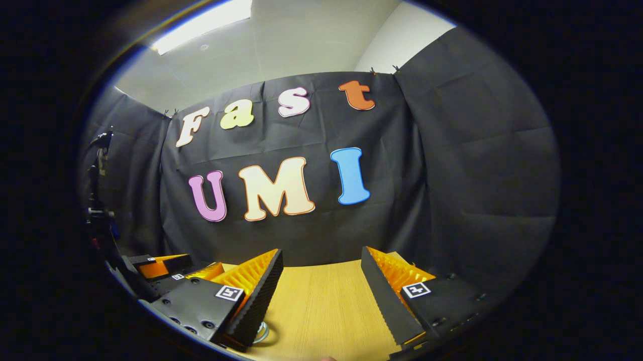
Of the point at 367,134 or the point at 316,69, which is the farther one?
the point at 316,69

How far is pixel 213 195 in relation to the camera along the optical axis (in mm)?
777

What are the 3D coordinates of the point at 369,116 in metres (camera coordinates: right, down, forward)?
(0.287, -0.462, 0.850)

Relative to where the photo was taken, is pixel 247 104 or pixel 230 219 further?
pixel 247 104

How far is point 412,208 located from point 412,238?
0.210m

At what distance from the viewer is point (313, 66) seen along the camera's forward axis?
7.006 feet

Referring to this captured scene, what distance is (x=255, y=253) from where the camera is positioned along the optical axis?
2.480 feet

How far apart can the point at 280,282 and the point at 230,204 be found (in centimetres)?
52.2

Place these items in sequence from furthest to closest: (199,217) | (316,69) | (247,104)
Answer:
(316,69), (247,104), (199,217)

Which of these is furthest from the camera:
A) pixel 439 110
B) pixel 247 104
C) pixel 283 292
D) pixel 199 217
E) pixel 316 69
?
pixel 316 69

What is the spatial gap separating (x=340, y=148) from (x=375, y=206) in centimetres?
39.5

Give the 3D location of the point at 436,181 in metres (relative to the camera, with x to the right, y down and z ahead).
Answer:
(0.661, -0.018, 0.755)

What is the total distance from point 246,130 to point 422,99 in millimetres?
1110

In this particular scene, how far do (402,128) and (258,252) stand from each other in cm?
115.9

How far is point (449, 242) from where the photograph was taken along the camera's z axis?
2.129ft

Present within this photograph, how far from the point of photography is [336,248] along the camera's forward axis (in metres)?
0.779

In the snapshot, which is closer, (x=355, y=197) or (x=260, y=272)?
(x=260, y=272)

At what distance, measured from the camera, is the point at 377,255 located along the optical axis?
123mm

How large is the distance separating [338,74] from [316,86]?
0.227 meters

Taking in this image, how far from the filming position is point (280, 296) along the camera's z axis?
47.3 centimetres

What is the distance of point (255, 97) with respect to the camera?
89.0cm

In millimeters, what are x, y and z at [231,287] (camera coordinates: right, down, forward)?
(-55, 71, 67)

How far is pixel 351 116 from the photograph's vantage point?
2.815 ft
